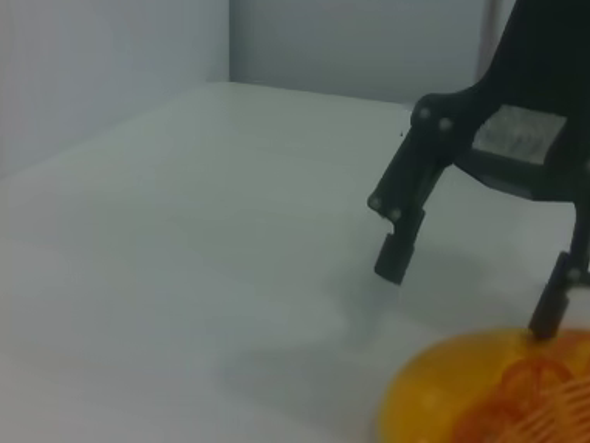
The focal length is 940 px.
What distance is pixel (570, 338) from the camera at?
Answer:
~14.5 inches
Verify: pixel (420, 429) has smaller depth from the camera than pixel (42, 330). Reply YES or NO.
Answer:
YES
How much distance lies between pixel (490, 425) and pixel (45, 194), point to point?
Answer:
~15.0 inches
